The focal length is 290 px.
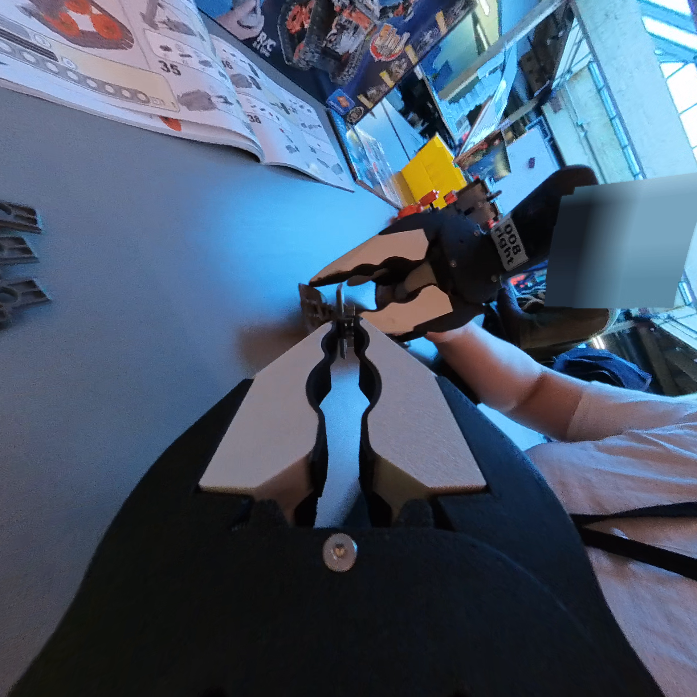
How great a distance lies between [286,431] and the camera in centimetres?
7.7

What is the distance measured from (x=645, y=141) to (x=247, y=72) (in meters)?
6.765

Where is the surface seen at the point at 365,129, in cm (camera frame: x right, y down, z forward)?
(3.3, -44.2, 58.9)

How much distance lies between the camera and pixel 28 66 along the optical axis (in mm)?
137

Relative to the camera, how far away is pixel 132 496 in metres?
0.063

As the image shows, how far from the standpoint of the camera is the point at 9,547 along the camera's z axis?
8.8 cm

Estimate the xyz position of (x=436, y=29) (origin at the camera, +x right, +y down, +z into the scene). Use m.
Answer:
(0.123, -0.445, 0.408)

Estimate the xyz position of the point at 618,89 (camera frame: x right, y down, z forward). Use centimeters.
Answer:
(401.2, -386.0, 435.2)

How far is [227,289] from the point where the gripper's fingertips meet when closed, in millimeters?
85

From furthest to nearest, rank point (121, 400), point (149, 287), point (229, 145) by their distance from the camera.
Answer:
point (229, 145) → point (149, 287) → point (121, 400)

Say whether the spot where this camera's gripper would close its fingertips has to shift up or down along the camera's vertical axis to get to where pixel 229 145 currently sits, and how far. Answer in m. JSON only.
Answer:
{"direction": "up", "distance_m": 0.142}

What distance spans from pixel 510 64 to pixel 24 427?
181.7 centimetres

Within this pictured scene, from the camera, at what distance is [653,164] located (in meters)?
4.435

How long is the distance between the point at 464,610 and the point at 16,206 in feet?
0.606

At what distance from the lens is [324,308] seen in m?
0.196

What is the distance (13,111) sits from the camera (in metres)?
0.129

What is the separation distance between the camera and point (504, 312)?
1150 millimetres

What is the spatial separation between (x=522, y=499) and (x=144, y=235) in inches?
7.67

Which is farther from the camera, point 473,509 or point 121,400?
point 121,400

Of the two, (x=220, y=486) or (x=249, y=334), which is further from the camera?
(x=249, y=334)

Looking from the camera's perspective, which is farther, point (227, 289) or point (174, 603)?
point (227, 289)

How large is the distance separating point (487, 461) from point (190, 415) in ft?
0.427

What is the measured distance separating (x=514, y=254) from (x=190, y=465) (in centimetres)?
25.2

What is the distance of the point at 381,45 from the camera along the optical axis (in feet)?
1.280

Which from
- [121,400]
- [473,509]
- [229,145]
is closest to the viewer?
[473,509]

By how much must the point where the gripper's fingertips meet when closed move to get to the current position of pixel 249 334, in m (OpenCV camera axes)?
(-0.062, 0.006, 0.032)

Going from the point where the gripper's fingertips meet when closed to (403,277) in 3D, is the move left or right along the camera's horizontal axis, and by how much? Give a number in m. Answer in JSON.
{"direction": "right", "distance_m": 0.049}
